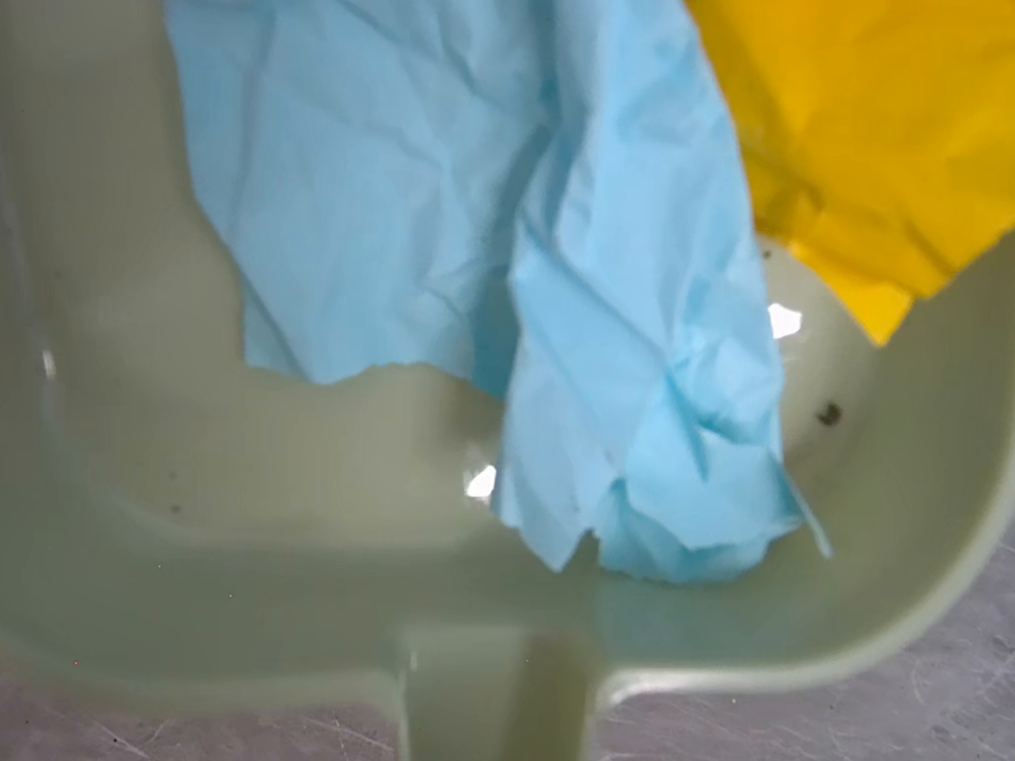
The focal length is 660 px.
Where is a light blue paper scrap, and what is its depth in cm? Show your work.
Position in the image: (467, 172)
Opposite edges: (238, 264), (741, 164)
Span in the image = √((741 - 238)² + (264 - 164)²) = 513 px
Real span ≈ 6.0 cm
Distance from the camera = focal length · real span / span in the image = 660 · 6.0 / 513 = 7.7 cm
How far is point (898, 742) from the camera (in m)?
0.332
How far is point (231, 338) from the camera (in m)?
0.085
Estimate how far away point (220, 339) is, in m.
0.085
